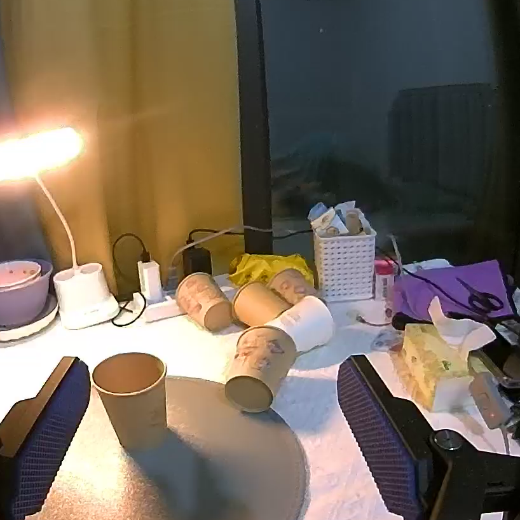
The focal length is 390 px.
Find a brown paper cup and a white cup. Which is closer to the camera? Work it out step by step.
Brown paper cup: at (114, 381), depth ≈ 36.6 cm
White cup: at (308, 321), depth ≈ 47.5 cm
Compare the depths: 36.6 < 47.5
Answer: brown paper cup
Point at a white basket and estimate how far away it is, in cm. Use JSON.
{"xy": [344, 260], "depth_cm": 61.3}
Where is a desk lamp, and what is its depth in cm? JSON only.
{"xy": [82, 292], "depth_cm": 63.9}
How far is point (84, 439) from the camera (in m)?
0.358
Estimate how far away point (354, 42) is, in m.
0.745
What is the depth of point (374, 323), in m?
0.550
